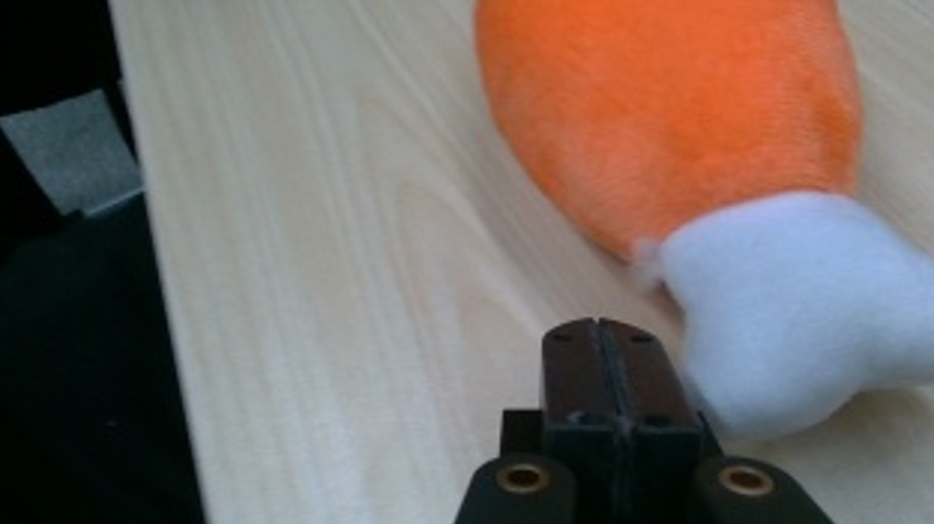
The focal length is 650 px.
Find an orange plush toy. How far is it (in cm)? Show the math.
Location: (669, 73)
Edge pixels: (593, 236), (856, 101)
Span in pixels = sqrt((856 - 593)**2 + (236 - 101)**2) = 296 px
Physical span ~ 5.3 cm
Depth = focal length * physical span / span in pixels = 650 * 5.3 / 296 = 11.6 cm
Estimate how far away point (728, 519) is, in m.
0.06
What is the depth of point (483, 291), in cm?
15.2
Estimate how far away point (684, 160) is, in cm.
11.0
